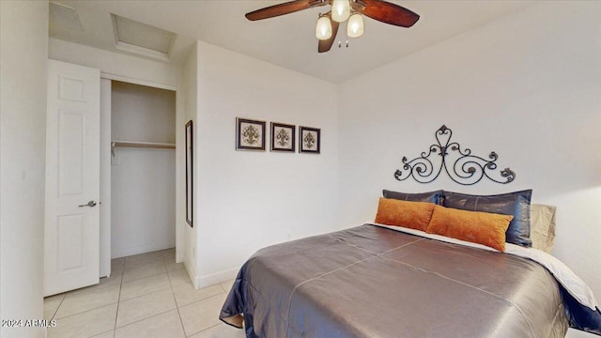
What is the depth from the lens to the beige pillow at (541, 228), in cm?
181.0
